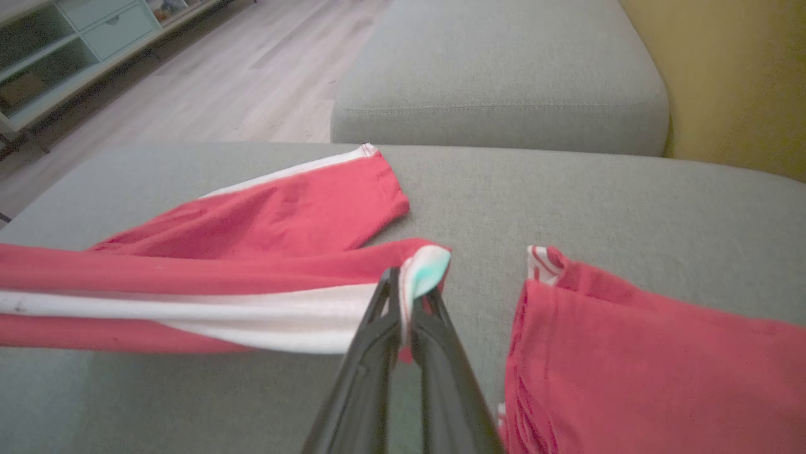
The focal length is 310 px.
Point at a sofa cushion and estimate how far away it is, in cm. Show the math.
Location: (480, 73)
Edge pixels: (353, 66), (660, 78)
Apparent size = sqrt((660 - 353)**2 + (78 - 66)**2) = 307 px
Physical size ~ 51.1 cm
Depth = focal length * physical size / apparent size = 310 * 51.1 / 307 = 51.6 cm
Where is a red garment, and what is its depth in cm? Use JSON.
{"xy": [647, 374], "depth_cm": 15.6}
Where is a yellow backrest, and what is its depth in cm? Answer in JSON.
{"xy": [726, 45], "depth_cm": 35.9}
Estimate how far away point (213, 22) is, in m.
2.267
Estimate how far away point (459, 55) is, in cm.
52.3
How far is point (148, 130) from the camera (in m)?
1.364
